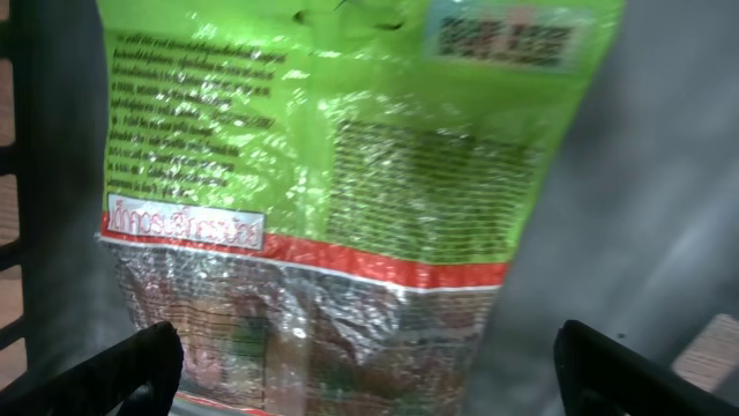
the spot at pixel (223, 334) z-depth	0.13 m
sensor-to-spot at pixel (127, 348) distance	0.08 m
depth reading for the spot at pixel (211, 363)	0.13 m
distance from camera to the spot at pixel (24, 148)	0.11 m
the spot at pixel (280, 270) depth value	0.12 m
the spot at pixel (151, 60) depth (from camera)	0.10 m
